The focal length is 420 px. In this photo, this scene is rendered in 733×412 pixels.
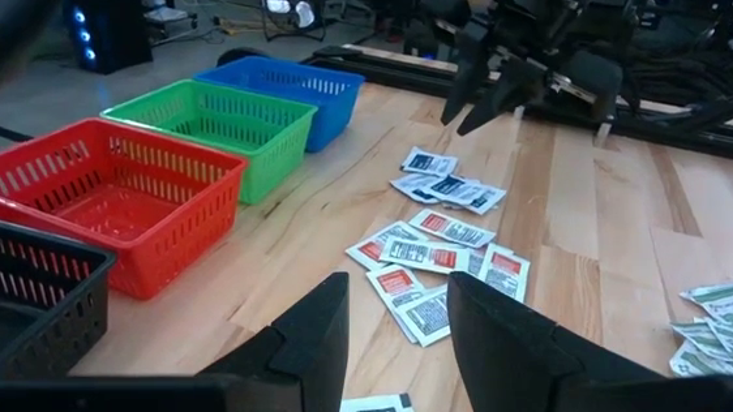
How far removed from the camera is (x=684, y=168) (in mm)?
478

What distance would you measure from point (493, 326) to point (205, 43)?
14.477ft

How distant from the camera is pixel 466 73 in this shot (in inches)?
14.79

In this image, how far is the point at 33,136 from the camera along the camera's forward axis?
2255mm

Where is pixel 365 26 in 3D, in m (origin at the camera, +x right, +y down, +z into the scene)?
(-0.008, -1.811, 4.323)

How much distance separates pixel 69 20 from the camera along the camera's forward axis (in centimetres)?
299.4

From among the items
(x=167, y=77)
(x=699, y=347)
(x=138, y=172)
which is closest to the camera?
(x=699, y=347)

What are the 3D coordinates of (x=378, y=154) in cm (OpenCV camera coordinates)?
(1.3, -5.4, 44.9)

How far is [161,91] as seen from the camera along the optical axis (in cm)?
39.9

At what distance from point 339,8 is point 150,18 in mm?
1891

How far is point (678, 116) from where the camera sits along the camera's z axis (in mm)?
531

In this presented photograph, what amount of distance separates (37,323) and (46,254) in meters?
0.06

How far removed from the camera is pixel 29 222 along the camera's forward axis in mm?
237

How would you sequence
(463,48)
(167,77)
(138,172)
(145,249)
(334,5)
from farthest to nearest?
1. (334,5)
2. (167,77)
3. (463,48)
4. (138,172)
5. (145,249)

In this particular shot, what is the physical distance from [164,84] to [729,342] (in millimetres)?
3382

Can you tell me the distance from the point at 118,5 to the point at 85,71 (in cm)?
54.4

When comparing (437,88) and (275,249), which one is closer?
(275,249)

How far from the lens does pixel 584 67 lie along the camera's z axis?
0.32 metres

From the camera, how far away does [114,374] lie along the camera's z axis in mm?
214

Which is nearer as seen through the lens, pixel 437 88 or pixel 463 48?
pixel 463 48

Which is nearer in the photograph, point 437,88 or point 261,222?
point 261,222

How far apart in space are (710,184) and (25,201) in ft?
2.06

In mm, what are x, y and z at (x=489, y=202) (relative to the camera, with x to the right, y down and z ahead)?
(111, -3, 381)
